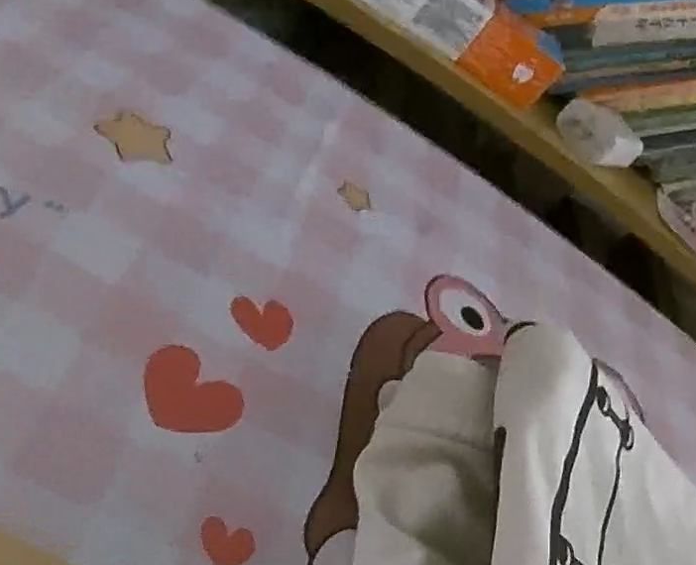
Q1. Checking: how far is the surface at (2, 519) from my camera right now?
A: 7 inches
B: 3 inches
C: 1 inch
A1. A: 7 inches

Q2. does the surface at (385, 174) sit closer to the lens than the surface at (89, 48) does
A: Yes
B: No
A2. B: No

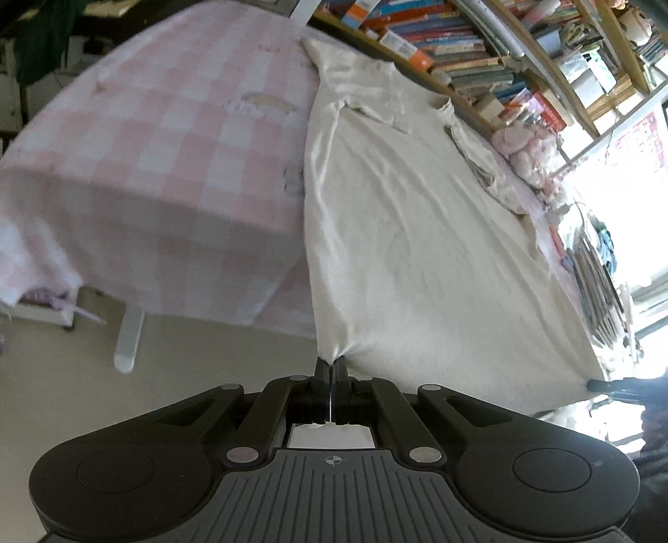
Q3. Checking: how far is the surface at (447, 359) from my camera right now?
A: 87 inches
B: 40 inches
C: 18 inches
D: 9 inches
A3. D: 9 inches

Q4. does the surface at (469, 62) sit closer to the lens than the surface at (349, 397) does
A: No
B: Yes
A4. A: No

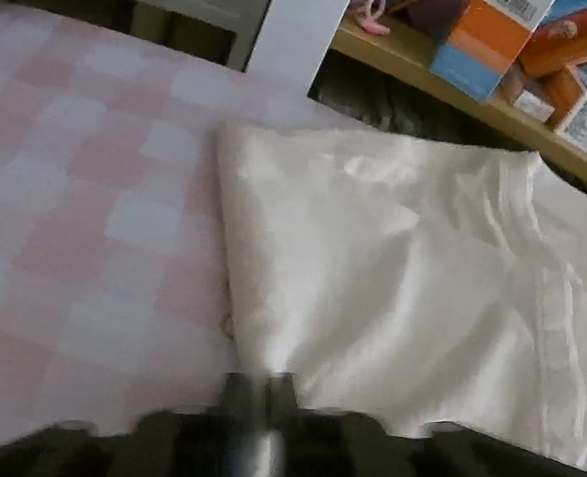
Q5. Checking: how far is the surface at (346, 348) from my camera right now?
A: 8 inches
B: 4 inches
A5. A: 8 inches

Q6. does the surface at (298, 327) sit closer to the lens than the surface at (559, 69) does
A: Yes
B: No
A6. A: Yes

